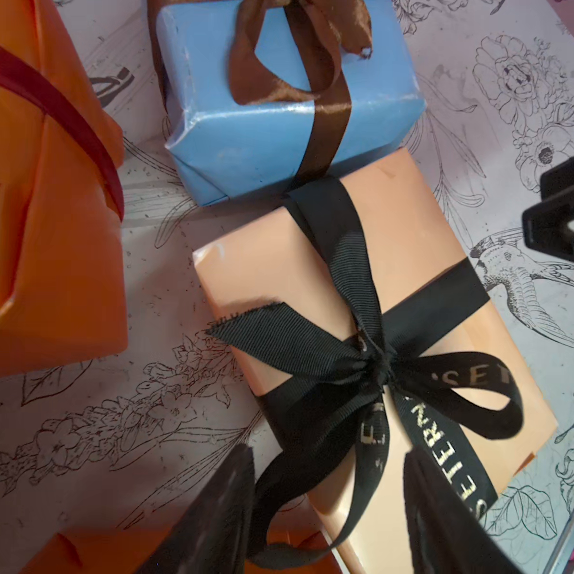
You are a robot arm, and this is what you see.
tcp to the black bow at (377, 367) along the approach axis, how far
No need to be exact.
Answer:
Close to 0.04m.
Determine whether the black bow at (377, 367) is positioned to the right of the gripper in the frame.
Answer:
yes
